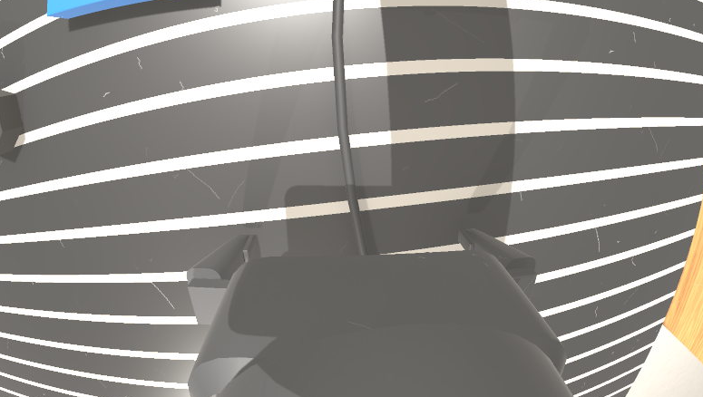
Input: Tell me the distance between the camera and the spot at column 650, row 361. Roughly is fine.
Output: 1.58 m
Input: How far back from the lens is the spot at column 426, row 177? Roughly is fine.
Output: 0.15 m
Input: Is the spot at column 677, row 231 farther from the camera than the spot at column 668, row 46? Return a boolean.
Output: true
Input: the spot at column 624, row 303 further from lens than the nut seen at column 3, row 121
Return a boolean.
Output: true
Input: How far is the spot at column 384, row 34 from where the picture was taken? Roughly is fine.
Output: 0.13 m
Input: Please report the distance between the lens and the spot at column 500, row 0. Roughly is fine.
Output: 0.13 m
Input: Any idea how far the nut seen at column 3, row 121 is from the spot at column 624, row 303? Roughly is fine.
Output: 0.40 m
